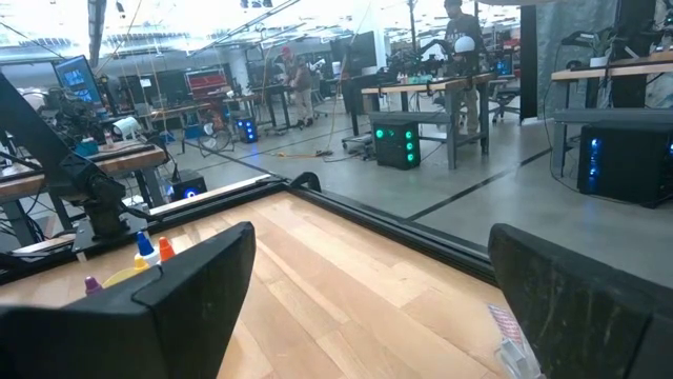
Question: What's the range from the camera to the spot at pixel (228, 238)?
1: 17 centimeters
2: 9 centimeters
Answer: 2

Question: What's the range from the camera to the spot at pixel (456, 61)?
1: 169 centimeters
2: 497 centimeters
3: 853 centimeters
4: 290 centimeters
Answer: 4

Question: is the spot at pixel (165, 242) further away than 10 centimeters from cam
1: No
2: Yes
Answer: 2

